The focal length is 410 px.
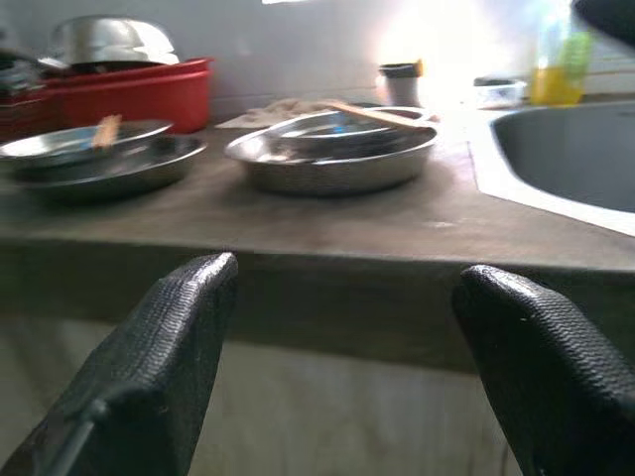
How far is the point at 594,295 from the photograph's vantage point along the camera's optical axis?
0.197 metres

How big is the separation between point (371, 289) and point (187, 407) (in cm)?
17.3

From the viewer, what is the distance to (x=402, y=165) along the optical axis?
0.306 m

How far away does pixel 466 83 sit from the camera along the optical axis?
2.207 ft

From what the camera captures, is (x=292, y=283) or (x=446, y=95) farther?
(x=446, y=95)

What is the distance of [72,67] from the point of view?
56.1cm

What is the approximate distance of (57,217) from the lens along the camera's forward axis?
1.085 ft

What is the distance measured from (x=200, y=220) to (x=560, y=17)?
0.573m

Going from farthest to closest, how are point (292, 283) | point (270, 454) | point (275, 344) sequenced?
point (270, 454), point (275, 344), point (292, 283)

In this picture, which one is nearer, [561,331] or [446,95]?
[561,331]

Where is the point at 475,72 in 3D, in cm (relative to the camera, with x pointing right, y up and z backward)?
(25.9, 27.1, -66.7)

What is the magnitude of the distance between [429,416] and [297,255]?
161 mm

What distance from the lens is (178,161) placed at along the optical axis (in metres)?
0.361

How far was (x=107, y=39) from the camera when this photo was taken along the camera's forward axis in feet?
1.953

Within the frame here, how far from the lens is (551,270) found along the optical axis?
19.8cm

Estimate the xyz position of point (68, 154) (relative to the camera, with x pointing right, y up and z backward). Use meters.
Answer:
(-0.202, 0.066, -0.325)

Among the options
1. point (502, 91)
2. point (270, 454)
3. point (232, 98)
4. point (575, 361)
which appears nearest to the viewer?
point (575, 361)

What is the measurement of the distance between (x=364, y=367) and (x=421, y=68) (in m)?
0.456

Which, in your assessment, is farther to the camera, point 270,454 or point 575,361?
point 270,454

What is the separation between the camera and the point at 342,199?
0.308 meters

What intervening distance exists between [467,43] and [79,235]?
63.2 cm

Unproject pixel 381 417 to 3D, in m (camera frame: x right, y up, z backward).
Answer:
(0.047, -0.138, -0.305)

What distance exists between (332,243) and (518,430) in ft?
0.568
